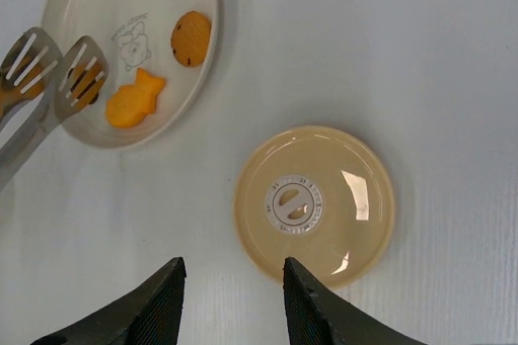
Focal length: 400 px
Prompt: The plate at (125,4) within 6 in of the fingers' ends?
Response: No.

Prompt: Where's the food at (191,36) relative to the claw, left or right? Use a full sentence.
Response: Horizontally, the food at (191,36) is offset from the gripper to the left.

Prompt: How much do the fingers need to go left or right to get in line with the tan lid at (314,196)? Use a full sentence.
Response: Measured left/right from the fingertips, the tan lid at (314,196) sits 2.2 in right.

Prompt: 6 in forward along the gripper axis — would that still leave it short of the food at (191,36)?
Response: Yes.

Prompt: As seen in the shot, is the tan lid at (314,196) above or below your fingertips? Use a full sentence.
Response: The tan lid at (314,196) appears above the fingertips in the shot.

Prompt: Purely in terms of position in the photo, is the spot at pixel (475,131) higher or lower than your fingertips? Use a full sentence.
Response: In the photo, the spot at pixel (475,131) appears higher than the fingertips.

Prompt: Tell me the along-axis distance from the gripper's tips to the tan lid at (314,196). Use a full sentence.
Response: Depth-wise, along the approach, the tan lid at (314,196) lies in front of the fingers by 4.1 in.

